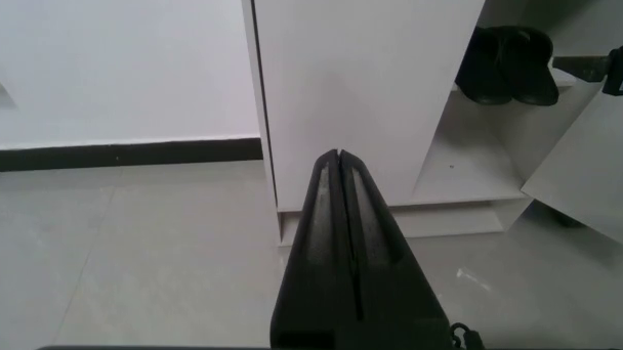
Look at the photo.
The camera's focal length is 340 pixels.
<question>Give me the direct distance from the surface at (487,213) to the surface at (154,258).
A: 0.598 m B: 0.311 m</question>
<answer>A: 0.598 m</answer>
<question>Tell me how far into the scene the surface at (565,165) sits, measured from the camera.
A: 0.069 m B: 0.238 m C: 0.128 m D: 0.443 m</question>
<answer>D: 0.443 m</answer>
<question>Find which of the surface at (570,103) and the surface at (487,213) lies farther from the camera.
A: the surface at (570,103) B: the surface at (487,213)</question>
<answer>B: the surface at (487,213)</answer>
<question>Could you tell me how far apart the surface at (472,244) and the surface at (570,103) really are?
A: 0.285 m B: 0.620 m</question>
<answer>A: 0.285 m</answer>
